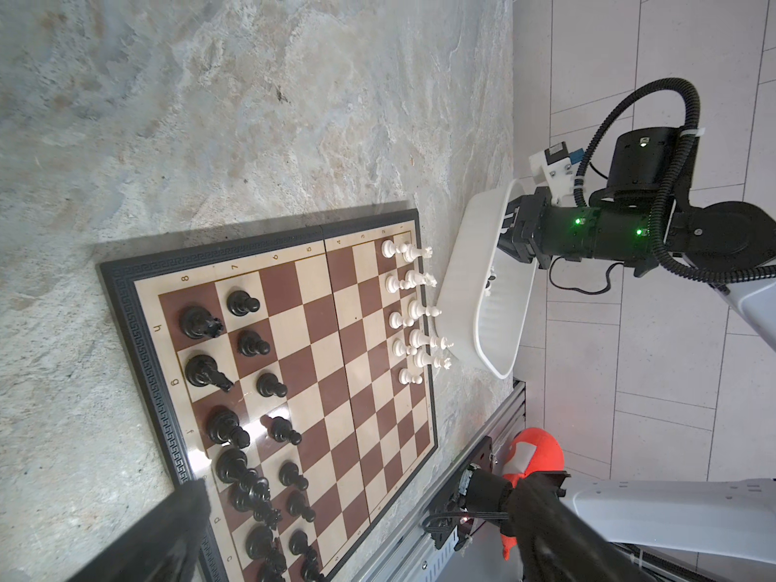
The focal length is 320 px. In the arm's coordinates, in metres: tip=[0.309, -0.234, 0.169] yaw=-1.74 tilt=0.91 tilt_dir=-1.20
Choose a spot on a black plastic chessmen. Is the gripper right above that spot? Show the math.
Black plastic chessmen: pixel (202, 374)
Spot straight below the gripper: (173, 397)
Error right in the image ≈ 0.011 m
Error up in the image ≈ 0.012 m
Image right, in the arm's axes = (cos(yaw), sin(yaw)) = (cos(-1.74), sin(-1.74)) = (-0.168, -0.986)
Image up, in the arm's axes = (-sin(yaw), cos(yaw)) = (0.986, -0.168)
Move = error right · image right + error up · image up = 0.011 · (-0.168, -0.986) + 0.012 · (0.986, -0.168) = (0.010, -0.013) m
New position = tip + move = (0.309, -0.234) + (0.010, -0.013) = (0.319, -0.247) m
Length of the move = √(0.010² + (-0.013)²) = 0.016 m
Lined up (within 0.02 m)? 0.016 < 0.02, so yes
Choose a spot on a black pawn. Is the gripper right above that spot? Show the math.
Black pawn: pixel (251, 344)
Spot straight below the gripper: (173, 397)
Error right in the image ≈ 0.043 m
Error up in the image ≈ 0.025 m
Image right, in the arm's axes = (cos(yaw), sin(yaw)) = (cos(-1.74), sin(-1.74)) = (-0.168, -0.986)
Image up, in the arm's axes = (-sin(yaw), cos(yaw)) = (0.986, -0.168)
Move = error right · image right + error up · image up = 0.043 · (-0.168, -0.986) + 0.025 · (0.986, -0.168) = (0.017, -0.047) m
New position = tip + move = (0.309, -0.234) + (0.017, -0.047) = (0.326, -0.281) m
Length of the move = √(0.017² + (-0.047)²) = 0.050 m
Lined up (within 0.02 m)? 0.050 ≥ 0.02, so no
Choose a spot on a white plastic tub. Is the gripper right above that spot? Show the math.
White plastic tub: pixel (474, 330)
Spot straight below the gripper: (173, 397)
Error right in the image ≈ 0.302 m
Error up in the image ≈ 0.016 m
Image right, in the arm's axes = (cos(yaw), sin(yaw)) = (cos(-1.74), sin(-1.74)) = (-0.168, -0.986)
Image up, in the arm's axes = (-sin(yaw), cos(yaw)) = (0.986, -0.168)
Move = error right · image right + error up · image up = 0.302 · (-0.168, -0.986) + 0.016 · (0.986, -0.168) = (-0.035, -0.300) m
New position = tip + move = (0.309, -0.234) + (-0.035, -0.300) = (0.274, -0.534) m
Length of the move = √((-0.035)² + (-0.300)²) = 0.302 m
Lined up (within 0.02 m)? 0.302 ≥ 0.02, so no
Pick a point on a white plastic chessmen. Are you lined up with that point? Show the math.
White plastic chessmen: pixel (396, 320)
Spot straight below the gripper: (173, 397)
Error right in the image ≈ 0.204 m
Error up in the image ≈ 0.031 m
Image right, in the arm's axes = (cos(yaw), sin(yaw)) = (cos(-1.74), sin(-1.74)) = (-0.168, -0.986)
Image up, in the arm's axes = (-sin(yaw), cos(yaw)) = (0.986, -0.168)
Move = error right · image right + error up · image up = 0.204 · (-0.168, -0.986) + 0.031 · (0.986, -0.168) = (-0.004, -0.206) m
New position = tip + move = (0.309, -0.234) + (-0.004, -0.206) = (0.305, -0.440) m
Length of the move = √((-0.004)² + (-0.206)²) = 0.206 m
Lined up (within 0.02 m)? 0.206 ≥ 0.02, so no
